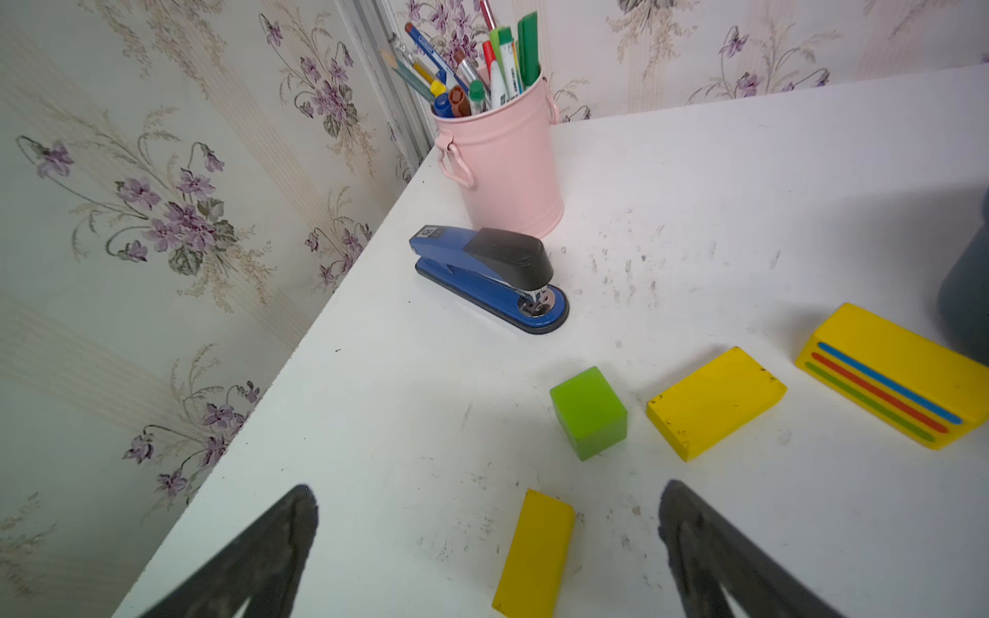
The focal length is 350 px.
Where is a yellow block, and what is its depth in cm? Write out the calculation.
Position in the image: (535, 552)
Edges: (509, 550), (564, 567)
Span in pixels = √((564 - 509)² + (567 - 550)²) = 58 px
Real span ≈ 2.6 cm
Depth = focal length · real span / span in pixels = 350 · 2.6 / 58 = 15.7 cm
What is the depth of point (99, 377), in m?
0.248
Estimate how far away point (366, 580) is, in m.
0.187
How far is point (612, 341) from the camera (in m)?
0.232
